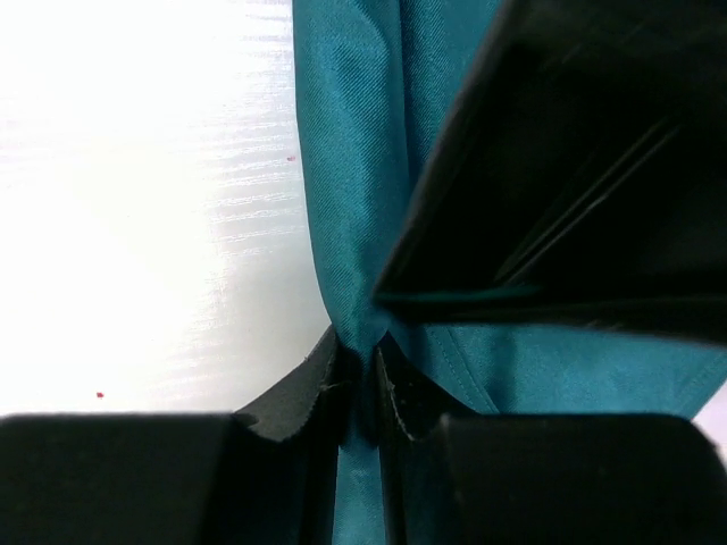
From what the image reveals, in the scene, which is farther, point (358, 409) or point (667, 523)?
point (358, 409)

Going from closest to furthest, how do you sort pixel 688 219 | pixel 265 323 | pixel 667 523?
pixel 667 523 < pixel 688 219 < pixel 265 323

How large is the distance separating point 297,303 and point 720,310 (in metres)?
0.110

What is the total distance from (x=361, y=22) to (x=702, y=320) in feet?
0.332

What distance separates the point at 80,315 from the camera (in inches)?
5.28

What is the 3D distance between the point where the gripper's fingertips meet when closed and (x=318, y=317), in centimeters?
1.4

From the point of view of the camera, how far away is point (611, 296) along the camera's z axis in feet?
0.271

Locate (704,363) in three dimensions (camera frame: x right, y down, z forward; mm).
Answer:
(150, 39, 192)

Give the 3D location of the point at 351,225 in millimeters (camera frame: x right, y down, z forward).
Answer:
(-3, -13, 121)

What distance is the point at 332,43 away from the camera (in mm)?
115

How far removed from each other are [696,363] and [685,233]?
0.527 ft

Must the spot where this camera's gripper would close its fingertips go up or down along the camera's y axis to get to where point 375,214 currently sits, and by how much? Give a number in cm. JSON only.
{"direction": "up", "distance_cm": 3.7}

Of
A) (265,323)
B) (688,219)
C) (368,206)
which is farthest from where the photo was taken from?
(265,323)

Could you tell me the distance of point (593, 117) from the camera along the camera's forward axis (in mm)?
65

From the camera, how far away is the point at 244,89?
0.128 m

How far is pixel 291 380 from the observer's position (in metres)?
0.100

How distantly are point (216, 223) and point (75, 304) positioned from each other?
49 millimetres

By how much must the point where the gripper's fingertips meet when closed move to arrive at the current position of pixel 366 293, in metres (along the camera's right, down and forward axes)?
(0.003, -0.015, -0.026)

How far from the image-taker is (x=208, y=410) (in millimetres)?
151

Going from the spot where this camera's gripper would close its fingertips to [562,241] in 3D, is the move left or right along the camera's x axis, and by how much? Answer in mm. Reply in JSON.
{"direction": "right", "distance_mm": 39}

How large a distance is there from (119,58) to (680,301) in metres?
0.143

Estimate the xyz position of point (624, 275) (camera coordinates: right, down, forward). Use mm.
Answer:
(48, 0, 80)

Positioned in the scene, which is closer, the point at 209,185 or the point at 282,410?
the point at 282,410

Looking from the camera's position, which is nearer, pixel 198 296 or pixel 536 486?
pixel 536 486

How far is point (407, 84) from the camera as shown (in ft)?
0.425

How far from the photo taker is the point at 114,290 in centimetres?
13.4

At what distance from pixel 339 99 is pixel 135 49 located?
0.190ft
